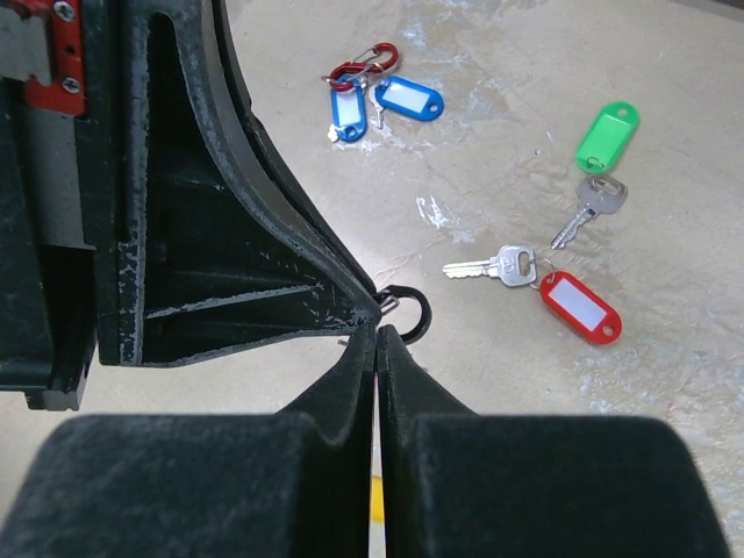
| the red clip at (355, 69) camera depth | 0.31m. |
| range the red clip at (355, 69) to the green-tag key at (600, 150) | 0.17m. |
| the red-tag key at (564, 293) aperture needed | 0.02m. |
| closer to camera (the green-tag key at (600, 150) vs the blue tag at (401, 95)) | The green-tag key. |
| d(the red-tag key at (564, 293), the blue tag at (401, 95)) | 0.17m. |
